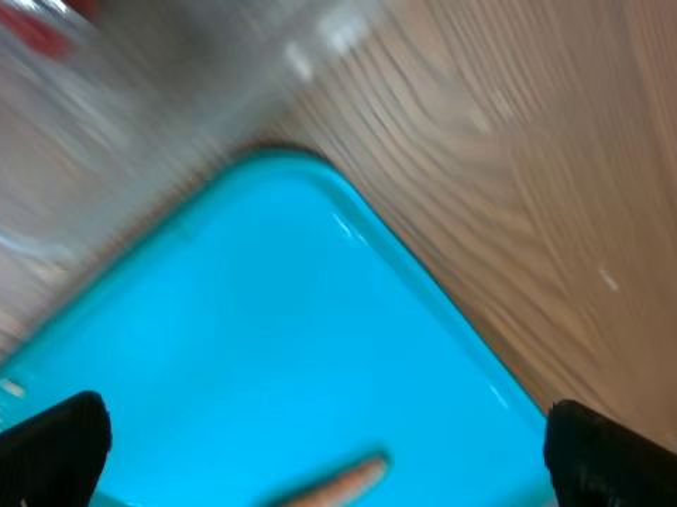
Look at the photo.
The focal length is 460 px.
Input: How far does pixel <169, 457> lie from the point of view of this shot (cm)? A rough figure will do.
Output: Looks like 33 cm.
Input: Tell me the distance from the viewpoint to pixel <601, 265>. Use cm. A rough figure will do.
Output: 32 cm.
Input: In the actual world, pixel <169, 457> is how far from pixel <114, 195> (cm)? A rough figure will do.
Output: 20 cm
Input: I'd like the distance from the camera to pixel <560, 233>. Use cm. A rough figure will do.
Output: Around 30 cm.
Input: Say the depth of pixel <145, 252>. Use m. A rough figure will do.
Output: Depth: 0.25 m.
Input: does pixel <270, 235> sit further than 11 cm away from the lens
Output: Yes
